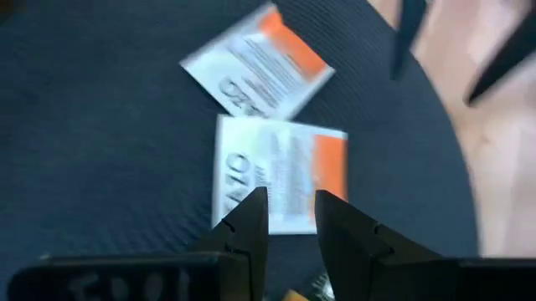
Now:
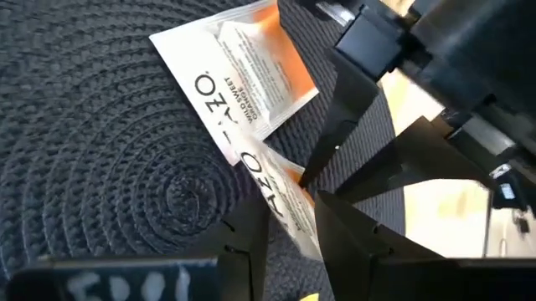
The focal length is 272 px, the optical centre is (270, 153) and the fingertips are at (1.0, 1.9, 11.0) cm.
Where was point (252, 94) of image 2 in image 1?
[270, 88]
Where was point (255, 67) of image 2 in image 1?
[268, 66]
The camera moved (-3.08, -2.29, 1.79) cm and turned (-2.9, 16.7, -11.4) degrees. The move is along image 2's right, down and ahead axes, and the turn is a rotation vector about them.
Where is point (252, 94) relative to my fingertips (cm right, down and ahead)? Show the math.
Match in image 1: (270, 88)
Lens distortion: small
Without the rotation = (270, 88) rotated by (2.9, -16.7, 11.4) degrees = (204, 64)
Shift in x = 204 - 252 = -48 px
Pixels from centre = 204 - 270 = -66 px
Depth = (focal length * move right - pixels from centre * move ahead) / shift = (272 * (-3.08) - (-66) * 1.79) / (-48) = (-837.76 - (-118.14)) / (-48) = -719.62 / (-48) = 15.0 cm
Right of the camera = (x - centre x) * depth / focal length = (252 - 270) * 15.0 / 272 = -1.0 cm
Down from the camera = (y - centre y) * depth / focal length = (94 - 153) * 15.0 / 272 = -3.3 cm
From the fingertips = (right, down, depth) - fingertips = (-1.0, -3.3, 15.0) - (1.0, 1.9, 11.0) = (-2.0, -5.2, 4.0) cm
Between the fingers? no
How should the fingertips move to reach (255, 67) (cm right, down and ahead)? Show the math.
Match in image 1: (268, 66)
Lens distortion: small
Without the rotation = (268, 66) rotated by (2.9, -16.7, 11.4) degrees = (206, 40)
Shift in x = 206 - 255 = -49 px
Pixels from centre = 206 - 270 = -64 px
Depth = (focal length * move right - pixels from centre * move ahead) / shift = (272 * (-3.08) - (-64) * 1.79) / (-49) = (-837.76 - (-114.56)) / (-49) = -723.2 / (-49) = 14.8 cm
Right of the camera = (x - centre x) * depth / focal length = (255 - 270) * 14.8 / 272 = -0.8 cm
Down from the camera = (y - centre y) * depth / focal length = (67 - 153) * 14.8 / 272 = -4.7 cm
From the fingertips = (right, down, depth) - fingertips = (-0.8, -4.7, 14.8) - (1.0, 1.9, 11.0) = (-1.8, -6.6, 3.8) cm
Between the fingers? no
